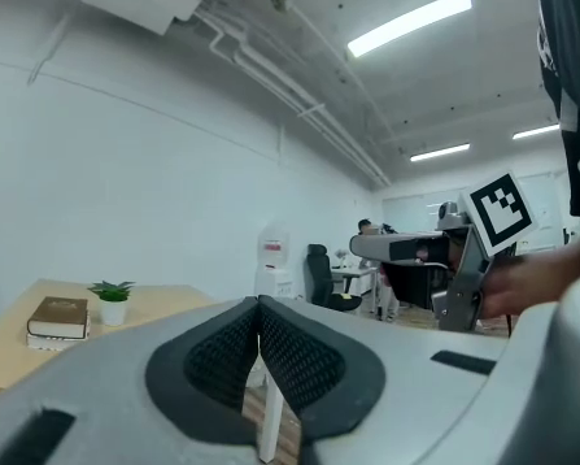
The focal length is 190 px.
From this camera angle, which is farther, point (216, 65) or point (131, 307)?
point (216, 65)

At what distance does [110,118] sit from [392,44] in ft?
11.206

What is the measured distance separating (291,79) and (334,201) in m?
2.175

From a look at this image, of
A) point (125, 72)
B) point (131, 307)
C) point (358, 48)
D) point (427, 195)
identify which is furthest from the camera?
point (427, 195)

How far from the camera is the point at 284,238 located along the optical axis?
1985 millimetres

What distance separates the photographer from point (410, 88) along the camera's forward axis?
8.783ft

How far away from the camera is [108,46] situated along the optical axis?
72.1cm

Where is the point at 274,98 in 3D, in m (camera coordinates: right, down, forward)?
(-0.155, -1.864, 2.344)

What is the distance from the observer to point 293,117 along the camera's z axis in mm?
2664

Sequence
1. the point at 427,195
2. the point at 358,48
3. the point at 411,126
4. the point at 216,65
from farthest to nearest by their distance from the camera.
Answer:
1. the point at 427,195
2. the point at 411,126
3. the point at 216,65
4. the point at 358,48

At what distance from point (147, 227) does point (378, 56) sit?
354.3 cm

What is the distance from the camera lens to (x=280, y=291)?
189.9 centimetres

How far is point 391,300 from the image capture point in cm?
264.4

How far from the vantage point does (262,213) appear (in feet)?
6.908

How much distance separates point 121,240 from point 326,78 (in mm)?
3512

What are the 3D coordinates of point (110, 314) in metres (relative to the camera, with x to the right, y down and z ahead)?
(-0.587, 0.315, 0.490)

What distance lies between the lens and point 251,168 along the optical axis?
198.6 cm

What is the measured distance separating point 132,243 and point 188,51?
200.4 centimetres

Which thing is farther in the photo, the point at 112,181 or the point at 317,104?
the point at 317,104

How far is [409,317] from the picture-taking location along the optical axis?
2781mm

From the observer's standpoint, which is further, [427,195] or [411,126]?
[427,195]

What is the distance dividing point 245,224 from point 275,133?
1.292 meters

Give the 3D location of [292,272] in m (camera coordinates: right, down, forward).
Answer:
(0.037, 0.494, 2.487)
